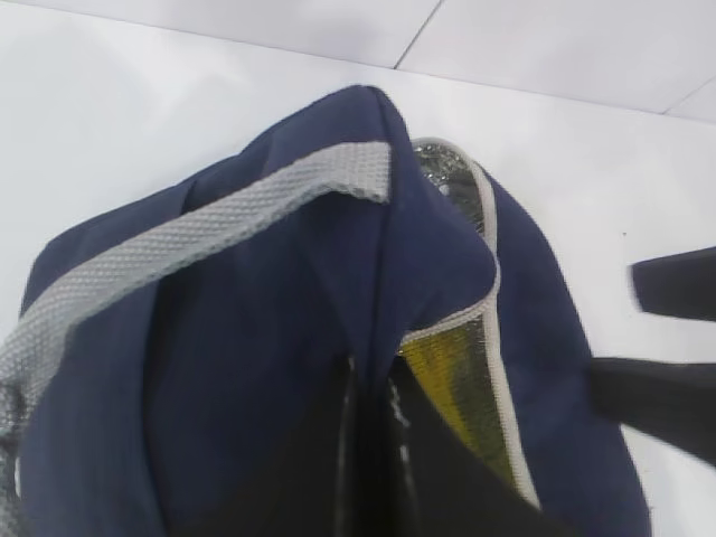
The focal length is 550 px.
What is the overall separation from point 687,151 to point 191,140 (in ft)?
2.08

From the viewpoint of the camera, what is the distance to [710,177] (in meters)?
0.72

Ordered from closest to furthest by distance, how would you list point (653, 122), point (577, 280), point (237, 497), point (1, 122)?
point (237, 497) → point (1, 122) → point (577, 280) → point (653, 122)

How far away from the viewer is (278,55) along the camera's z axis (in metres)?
0.49

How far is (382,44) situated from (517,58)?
148mm

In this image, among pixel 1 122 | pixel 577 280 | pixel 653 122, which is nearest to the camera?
pixel 1 122

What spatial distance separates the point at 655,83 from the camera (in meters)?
0.64

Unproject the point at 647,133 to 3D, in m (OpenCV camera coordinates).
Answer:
(0.365, -0.147, 0.701)

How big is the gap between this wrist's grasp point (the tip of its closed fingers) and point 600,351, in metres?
0.45

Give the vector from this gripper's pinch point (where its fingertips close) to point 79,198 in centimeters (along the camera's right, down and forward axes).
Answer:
(-18.4, -6.6, 24.3)

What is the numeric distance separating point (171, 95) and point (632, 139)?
544mm

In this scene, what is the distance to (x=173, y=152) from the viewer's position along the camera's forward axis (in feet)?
1.34

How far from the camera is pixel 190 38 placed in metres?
0.46

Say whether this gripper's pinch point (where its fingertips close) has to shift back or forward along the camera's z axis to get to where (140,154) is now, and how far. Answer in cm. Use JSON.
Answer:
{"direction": "forward", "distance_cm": 27.5}

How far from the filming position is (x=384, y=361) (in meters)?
0.11

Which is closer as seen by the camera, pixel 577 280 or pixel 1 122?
pixel 1 122

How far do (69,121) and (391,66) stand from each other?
29.2cm

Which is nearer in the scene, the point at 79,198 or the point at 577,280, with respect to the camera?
the point at 79,198

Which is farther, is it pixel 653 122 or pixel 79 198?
pixel 653 122

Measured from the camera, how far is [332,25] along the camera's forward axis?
0.47 meters

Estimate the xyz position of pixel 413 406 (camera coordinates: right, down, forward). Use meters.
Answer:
(0.009, 0.026, 0.093)

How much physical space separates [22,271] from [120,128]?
124 mm

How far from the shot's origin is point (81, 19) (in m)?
0.42

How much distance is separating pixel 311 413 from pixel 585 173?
59.1 centimetres

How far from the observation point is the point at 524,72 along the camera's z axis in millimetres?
579

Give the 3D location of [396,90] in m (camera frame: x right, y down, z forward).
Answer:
(0.038, -0.156, 0.537)

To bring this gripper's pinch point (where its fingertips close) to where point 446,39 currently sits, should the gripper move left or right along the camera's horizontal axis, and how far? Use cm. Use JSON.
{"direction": "right", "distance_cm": 8.0}
